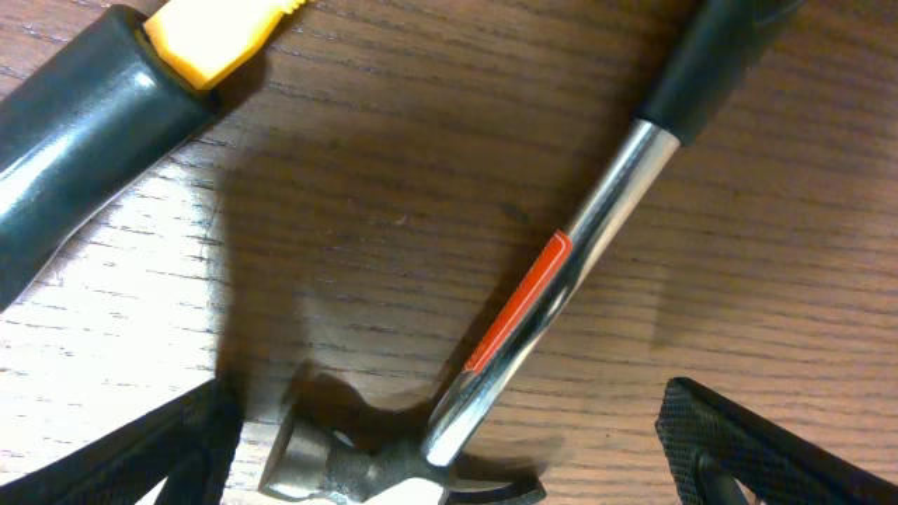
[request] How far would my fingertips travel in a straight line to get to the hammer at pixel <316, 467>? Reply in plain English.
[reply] The separation between the fingertips and the hammer at pixel <316, 467> measures 1.1 in.
